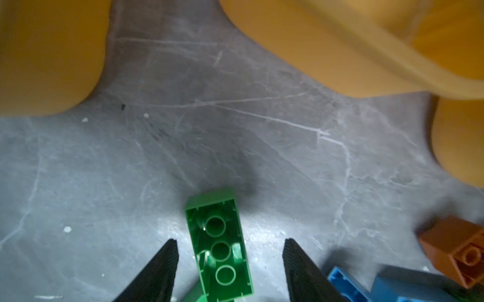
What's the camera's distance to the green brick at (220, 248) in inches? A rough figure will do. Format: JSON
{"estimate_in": 4}
